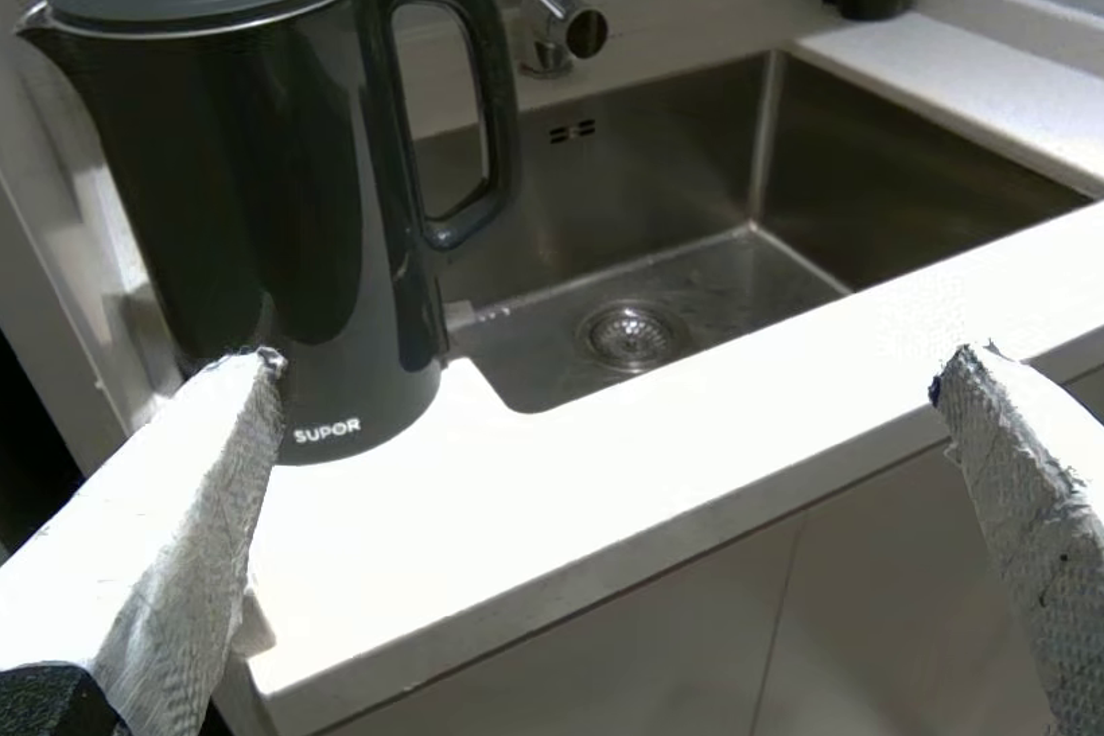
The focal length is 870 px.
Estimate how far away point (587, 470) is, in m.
0.450
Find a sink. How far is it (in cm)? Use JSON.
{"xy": [668, 252], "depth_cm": 98.9}
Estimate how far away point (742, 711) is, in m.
0.649
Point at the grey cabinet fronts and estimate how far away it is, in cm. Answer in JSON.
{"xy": [614, 681], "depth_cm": 52.3}
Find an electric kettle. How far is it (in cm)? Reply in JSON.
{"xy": [279, 182], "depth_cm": 35.5}
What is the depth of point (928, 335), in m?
0.515
